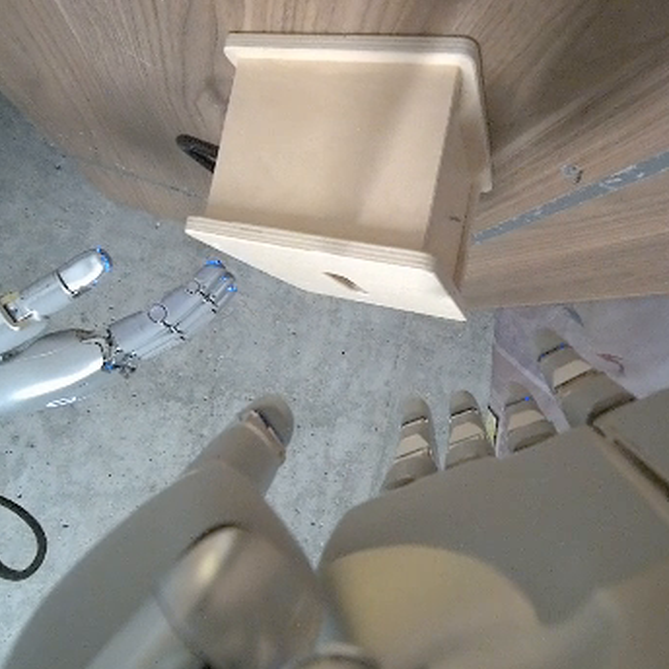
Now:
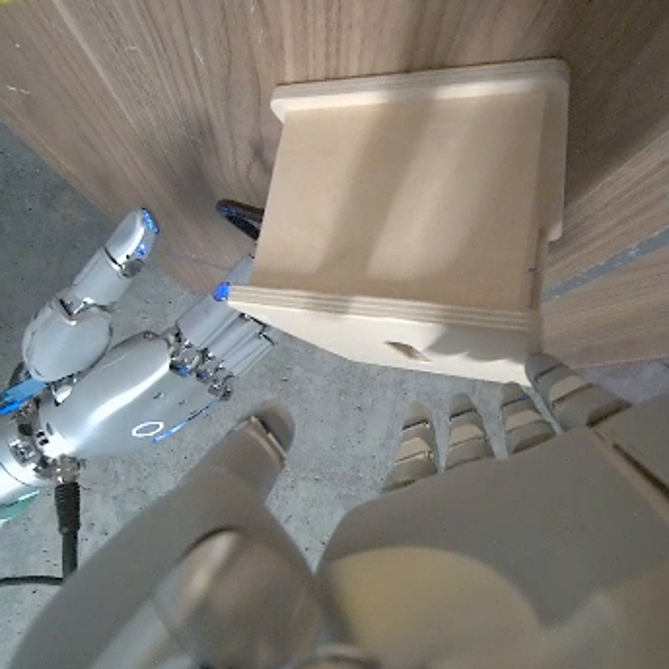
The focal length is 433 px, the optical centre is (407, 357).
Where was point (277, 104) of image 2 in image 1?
[230, 50]
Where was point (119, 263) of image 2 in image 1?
moved
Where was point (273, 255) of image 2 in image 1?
[225, 191]
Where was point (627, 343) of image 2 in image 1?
[536, 288]
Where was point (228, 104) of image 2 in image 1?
[184, 39]
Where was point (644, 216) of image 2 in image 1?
[545, 185]
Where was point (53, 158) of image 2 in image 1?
out of view
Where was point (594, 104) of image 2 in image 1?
[503, 95]
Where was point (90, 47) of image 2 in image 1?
out of view
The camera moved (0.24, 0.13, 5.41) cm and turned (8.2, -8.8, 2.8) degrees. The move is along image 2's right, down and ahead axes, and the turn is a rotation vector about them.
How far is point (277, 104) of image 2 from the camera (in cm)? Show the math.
In image 1: (230, 50)
Lens distortion: small, but non-square pixels can throw off triangulation
Depth by eye ≈ 20.9 cm
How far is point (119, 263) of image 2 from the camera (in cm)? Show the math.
In image 1: it moved, so can't triangulate
Depth by eye ≈ 24.0 cm
